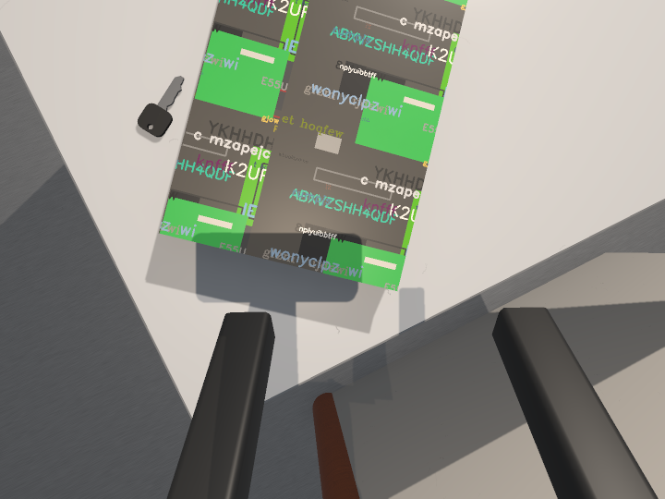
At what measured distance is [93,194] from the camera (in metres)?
0.258

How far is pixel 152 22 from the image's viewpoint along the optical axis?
0.858ft

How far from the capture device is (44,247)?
104.9 cm

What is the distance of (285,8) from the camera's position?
0.811ft

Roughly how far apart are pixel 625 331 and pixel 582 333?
80 millimetres

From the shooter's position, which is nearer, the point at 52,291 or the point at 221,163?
the point at 221,163

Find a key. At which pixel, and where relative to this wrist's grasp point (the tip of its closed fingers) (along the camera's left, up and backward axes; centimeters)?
(160, 110), offset (13.1, 11.4, -14.9)

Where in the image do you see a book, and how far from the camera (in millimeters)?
[315, 131], 249 millimeters

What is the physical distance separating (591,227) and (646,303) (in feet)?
2.384

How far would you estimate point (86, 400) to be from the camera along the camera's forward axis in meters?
1.059

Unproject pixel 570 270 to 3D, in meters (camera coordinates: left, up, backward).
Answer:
(-0.744, -0.065, -1.201)

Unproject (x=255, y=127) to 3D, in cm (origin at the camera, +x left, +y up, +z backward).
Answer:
(4.9, 7.8, -24.5)

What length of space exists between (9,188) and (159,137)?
109.0 centimetres

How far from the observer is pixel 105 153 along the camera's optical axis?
0.258 m

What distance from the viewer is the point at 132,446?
3.512ft

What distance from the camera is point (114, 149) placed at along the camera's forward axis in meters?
0.259

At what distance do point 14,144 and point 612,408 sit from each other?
4.816ft

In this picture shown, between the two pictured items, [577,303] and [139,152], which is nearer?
[139,152]

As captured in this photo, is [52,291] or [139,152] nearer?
[139,152]
